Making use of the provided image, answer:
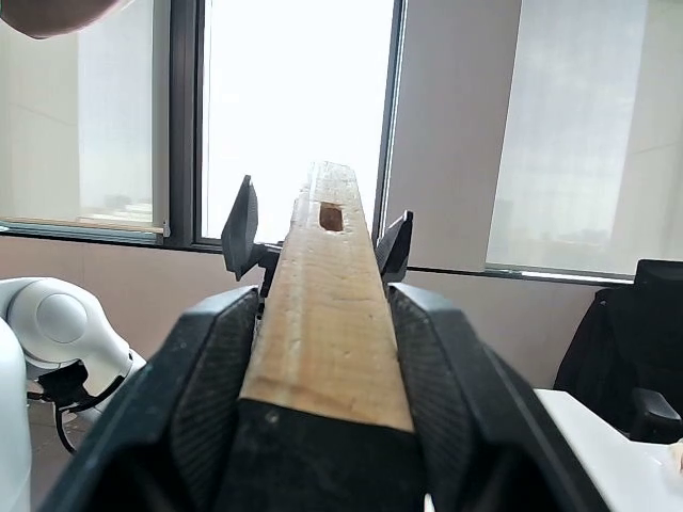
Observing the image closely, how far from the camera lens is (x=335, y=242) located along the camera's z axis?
0.411 feet

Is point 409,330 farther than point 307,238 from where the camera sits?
No

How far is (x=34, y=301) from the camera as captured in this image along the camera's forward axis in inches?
11.37

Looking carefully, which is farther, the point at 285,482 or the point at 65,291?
the point at 65,291

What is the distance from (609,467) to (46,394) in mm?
801

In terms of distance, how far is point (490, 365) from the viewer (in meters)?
0.063

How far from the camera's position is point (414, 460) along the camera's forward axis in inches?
2.66

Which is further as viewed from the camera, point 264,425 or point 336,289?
point 336,289

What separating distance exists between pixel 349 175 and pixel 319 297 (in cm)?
11.2

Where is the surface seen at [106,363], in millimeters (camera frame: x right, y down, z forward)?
(-236, 92, 336)

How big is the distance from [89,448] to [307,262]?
0.075 m

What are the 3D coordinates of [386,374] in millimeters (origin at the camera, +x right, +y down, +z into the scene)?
(13, 25, 80)

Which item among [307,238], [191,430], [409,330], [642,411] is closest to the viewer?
[191,430]

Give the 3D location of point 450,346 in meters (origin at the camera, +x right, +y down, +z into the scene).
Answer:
(0.024, 0.015, 0.067)

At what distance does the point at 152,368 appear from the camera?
0.063m

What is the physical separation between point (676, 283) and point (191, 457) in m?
1.554

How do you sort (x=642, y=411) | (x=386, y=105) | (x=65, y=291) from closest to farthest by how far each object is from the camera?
(x=65, y=291) < (x=642, y=411) < (x=386, y=105)

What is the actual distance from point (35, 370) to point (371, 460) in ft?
1.229

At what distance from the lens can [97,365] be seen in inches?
13.01

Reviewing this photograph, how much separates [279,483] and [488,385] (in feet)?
0.144

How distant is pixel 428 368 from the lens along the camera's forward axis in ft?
0.228

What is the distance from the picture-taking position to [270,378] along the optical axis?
7.4cm

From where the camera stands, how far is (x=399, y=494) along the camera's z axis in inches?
2.52
